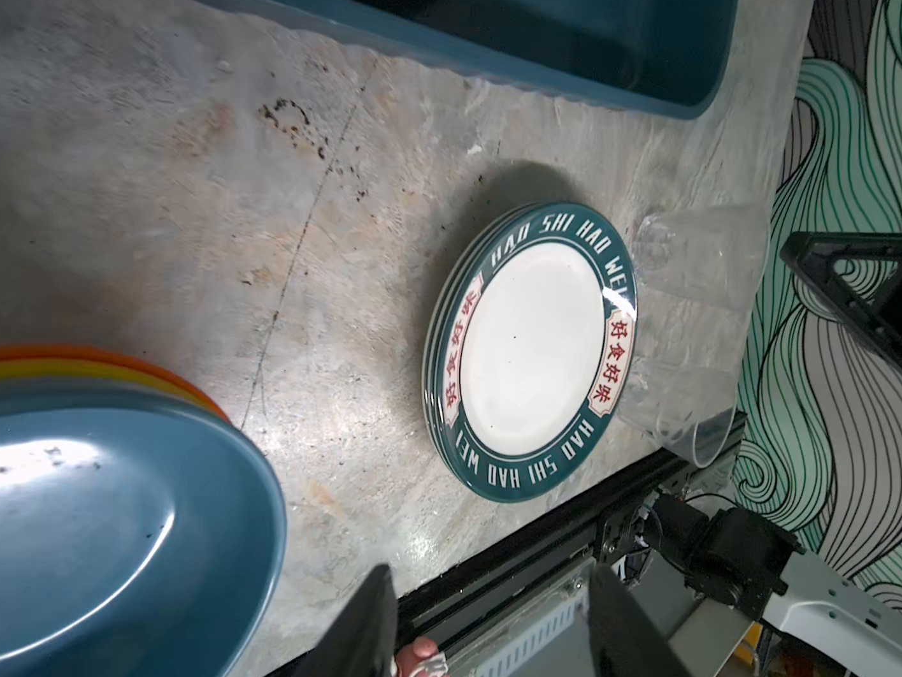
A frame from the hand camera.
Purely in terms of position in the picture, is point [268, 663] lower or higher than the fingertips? lower
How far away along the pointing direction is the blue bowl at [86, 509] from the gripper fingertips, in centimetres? approximately 3.8 cm
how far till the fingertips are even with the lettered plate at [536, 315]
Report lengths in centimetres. approximately 22.7 cm
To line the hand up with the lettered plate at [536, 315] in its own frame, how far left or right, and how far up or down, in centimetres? right 3.7 cm and down 4.0 cm
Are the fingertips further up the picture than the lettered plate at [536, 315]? no
